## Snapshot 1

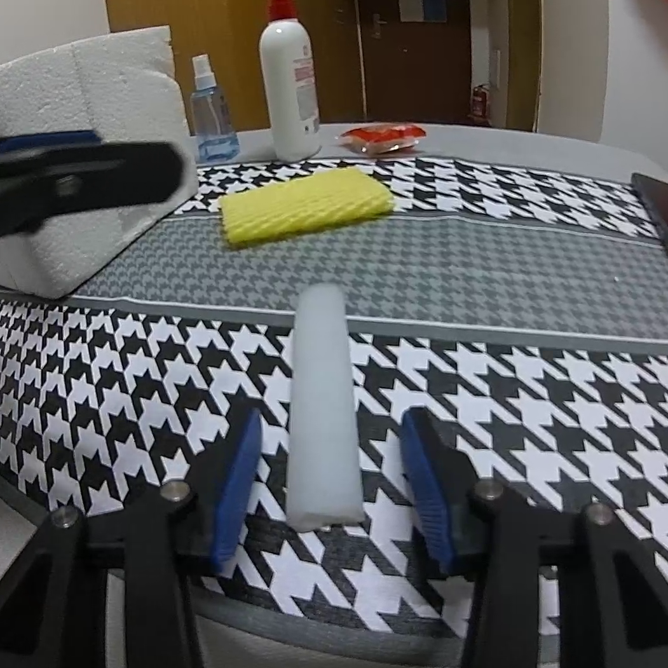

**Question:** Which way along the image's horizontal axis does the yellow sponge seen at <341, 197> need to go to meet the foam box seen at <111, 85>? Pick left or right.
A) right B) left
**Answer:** B

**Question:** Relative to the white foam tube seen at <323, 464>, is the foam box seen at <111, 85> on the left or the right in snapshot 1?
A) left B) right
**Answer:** A

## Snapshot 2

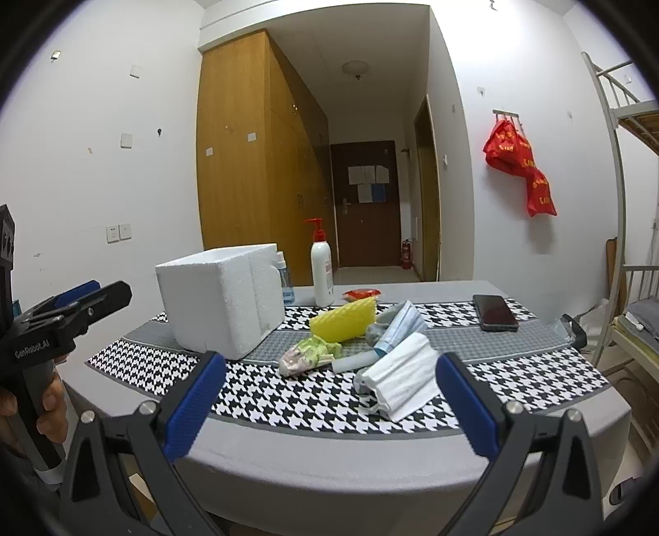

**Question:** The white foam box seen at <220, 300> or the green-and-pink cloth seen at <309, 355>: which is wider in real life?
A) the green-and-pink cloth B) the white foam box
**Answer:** B

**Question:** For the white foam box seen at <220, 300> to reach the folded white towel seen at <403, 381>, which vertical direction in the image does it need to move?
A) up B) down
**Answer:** B

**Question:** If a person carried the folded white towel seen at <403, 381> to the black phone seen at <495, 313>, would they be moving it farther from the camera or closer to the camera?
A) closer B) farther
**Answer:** B

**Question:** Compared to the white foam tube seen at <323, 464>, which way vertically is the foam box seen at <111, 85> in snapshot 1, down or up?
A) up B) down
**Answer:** A

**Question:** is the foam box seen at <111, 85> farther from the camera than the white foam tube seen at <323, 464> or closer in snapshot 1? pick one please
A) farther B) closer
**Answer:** A

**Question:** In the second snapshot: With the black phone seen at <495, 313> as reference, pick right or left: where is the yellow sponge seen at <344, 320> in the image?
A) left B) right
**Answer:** A

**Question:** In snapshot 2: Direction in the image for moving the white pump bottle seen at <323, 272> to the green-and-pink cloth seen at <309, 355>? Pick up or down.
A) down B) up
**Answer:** A

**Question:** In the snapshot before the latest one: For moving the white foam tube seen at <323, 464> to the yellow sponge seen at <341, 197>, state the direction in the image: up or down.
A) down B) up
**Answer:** B

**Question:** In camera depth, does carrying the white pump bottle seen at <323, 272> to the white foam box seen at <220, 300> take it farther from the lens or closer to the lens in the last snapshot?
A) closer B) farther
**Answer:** A

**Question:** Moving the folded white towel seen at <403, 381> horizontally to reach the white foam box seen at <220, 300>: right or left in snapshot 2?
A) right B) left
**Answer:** B

